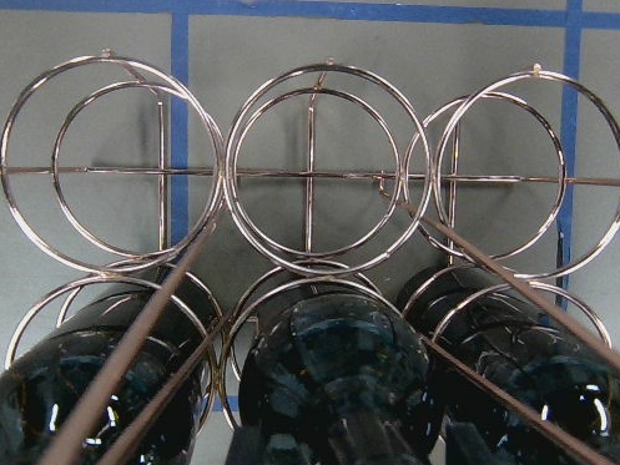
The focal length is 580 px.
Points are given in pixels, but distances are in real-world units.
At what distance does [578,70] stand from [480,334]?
0.680ft

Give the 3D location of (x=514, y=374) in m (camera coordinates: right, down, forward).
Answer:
(0.070, 0.049, 0.196)

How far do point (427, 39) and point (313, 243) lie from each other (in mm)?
138

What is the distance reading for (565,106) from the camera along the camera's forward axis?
35.0 centimetres

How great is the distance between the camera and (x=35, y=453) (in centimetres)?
16.8

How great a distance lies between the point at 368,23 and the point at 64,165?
196mm

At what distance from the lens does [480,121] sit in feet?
1.138

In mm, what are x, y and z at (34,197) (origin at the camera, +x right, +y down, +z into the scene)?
(-161, -20, 337)

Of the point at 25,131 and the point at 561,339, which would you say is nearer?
the point at 561,339

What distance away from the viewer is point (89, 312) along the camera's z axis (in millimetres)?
232

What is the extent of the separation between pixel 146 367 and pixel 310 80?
0.206 metres

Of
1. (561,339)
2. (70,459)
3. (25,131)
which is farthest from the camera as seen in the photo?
(25,131)

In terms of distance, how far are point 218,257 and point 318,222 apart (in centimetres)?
6.3

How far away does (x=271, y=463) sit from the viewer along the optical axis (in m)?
0.189

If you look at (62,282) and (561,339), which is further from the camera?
(62,282)

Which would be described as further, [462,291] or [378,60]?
[378,60]

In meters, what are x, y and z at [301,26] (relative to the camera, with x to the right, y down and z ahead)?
(-0.005, -0.120, 0.337)

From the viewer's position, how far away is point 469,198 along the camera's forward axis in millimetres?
350

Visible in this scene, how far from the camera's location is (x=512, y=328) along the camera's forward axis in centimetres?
21.9

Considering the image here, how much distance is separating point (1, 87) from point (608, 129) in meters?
0.360

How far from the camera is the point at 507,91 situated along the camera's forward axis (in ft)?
1.138

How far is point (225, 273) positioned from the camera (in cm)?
34.7

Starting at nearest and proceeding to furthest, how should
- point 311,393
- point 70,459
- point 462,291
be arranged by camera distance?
point 70,459
point 311,393
point 462,291
